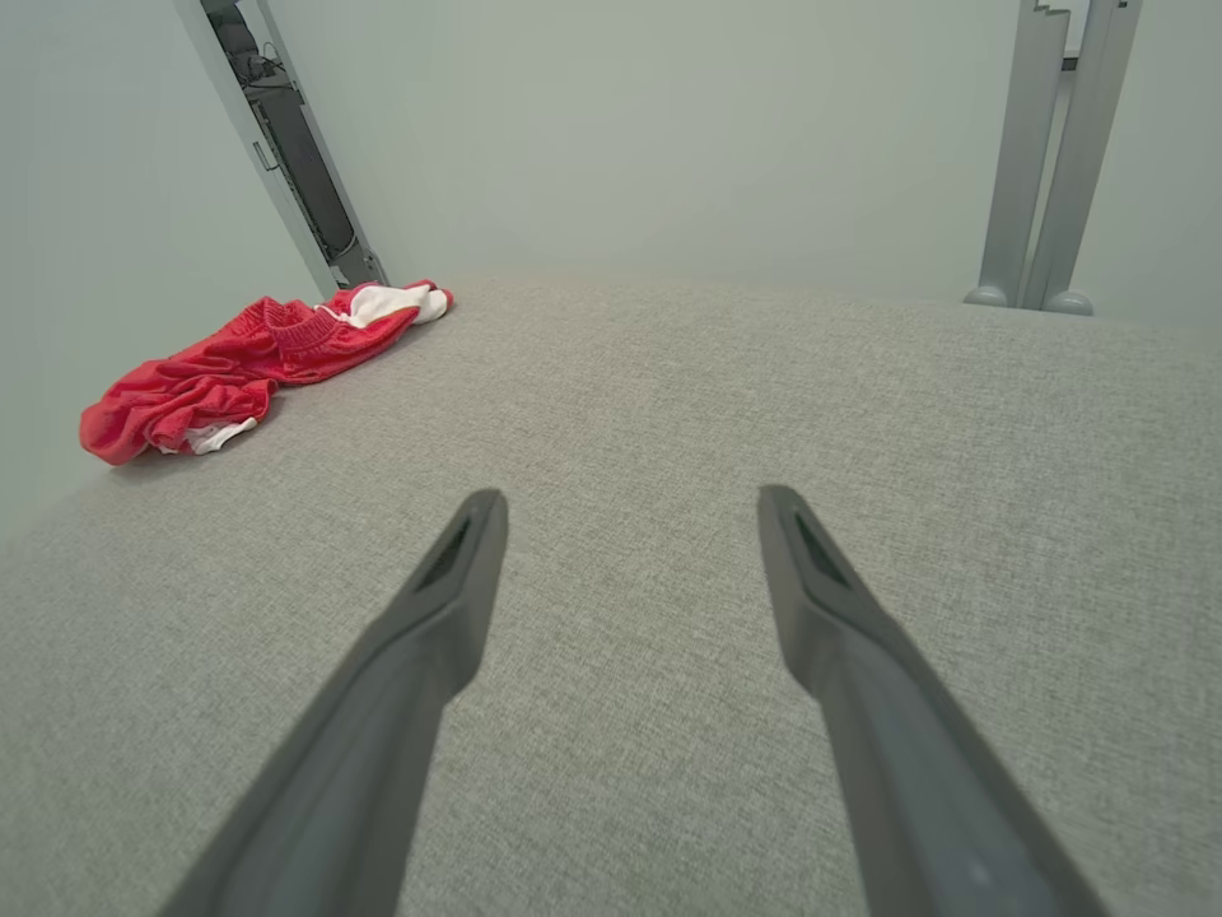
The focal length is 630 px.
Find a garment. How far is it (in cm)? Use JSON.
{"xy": [194, 396], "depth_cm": 38.0}
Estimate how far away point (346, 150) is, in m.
1.01
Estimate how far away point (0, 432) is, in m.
0.67
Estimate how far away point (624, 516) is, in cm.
25.7
